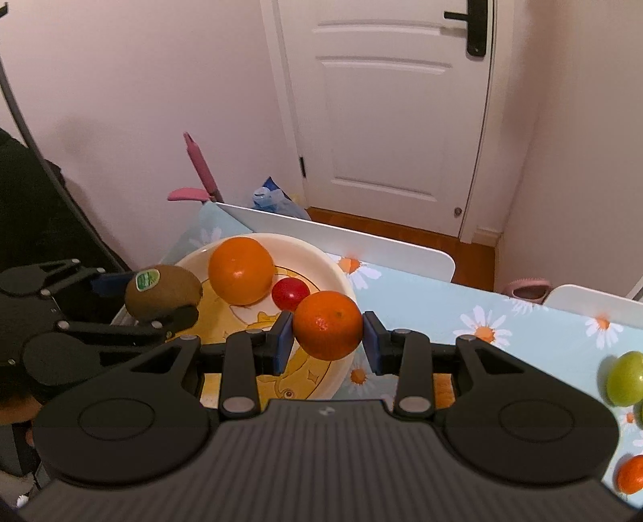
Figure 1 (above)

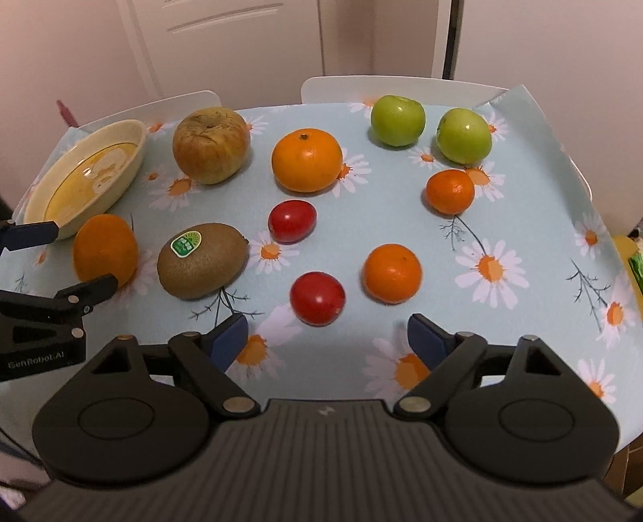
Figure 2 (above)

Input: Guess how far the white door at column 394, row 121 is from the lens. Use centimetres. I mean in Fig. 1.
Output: 103.8 cm
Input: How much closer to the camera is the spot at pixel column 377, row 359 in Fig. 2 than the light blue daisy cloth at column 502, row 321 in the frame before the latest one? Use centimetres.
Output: 6.6 cm
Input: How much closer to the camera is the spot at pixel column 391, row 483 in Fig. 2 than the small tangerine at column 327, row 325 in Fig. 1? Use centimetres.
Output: 8.9 cm
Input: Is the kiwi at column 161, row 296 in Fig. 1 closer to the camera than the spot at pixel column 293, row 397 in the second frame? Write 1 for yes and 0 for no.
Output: 0
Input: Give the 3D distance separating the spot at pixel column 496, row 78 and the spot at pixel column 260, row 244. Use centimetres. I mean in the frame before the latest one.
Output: 95.5 cm
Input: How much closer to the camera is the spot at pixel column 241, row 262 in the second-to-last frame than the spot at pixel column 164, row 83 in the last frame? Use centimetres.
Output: 82.0 cm
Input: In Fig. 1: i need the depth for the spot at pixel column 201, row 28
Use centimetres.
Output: 66.6 cm
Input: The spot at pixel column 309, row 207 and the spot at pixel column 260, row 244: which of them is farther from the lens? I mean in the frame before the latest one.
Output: The spot at pixel column 309, row 207
